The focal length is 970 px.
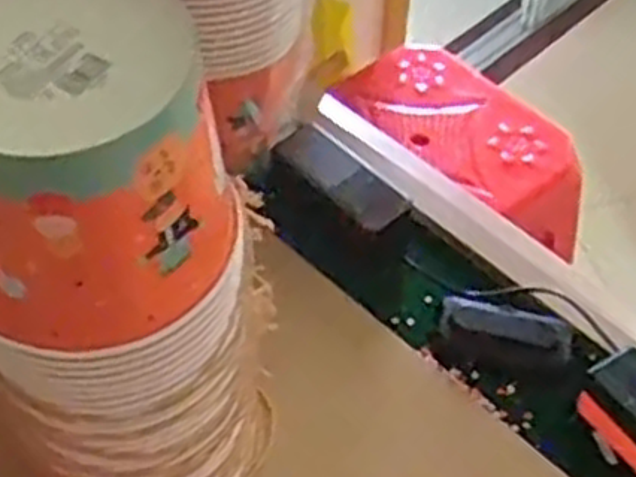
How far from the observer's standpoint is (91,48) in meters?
0.442

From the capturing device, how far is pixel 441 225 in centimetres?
84.6

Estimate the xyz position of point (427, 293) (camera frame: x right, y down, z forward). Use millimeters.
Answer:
(88, 44, 789)

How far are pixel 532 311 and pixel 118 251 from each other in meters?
0.421

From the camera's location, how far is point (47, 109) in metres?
0.420

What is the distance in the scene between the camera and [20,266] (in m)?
0.438

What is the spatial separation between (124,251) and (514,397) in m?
0.397

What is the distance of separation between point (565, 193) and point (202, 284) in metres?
0.767

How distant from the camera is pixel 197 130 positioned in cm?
44.6

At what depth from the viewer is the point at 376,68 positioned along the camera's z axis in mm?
1244

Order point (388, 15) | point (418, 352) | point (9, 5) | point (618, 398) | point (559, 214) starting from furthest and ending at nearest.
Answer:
1. point (388, 15)
2. point (559, 214)
3. point (418, 352)
4. point (618, 398)
5. point (9, 5)

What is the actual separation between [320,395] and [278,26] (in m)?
0.285

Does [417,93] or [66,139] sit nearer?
[66,139]

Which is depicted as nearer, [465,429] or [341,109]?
[465,429]

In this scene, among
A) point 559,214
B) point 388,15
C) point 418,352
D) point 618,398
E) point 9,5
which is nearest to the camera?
point 9,5

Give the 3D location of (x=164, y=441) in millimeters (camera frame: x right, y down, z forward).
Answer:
(-89, 118, 563)

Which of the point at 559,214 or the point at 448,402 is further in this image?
the point at 559,214

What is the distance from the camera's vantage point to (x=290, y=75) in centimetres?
82.5

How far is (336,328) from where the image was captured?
0.777 metres

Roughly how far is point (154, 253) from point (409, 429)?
1.074 feet

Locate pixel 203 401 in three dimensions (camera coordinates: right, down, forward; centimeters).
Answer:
(-6.7, 9.5, 56.4)

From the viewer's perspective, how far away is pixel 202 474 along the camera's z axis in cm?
61.2

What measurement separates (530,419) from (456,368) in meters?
0.068
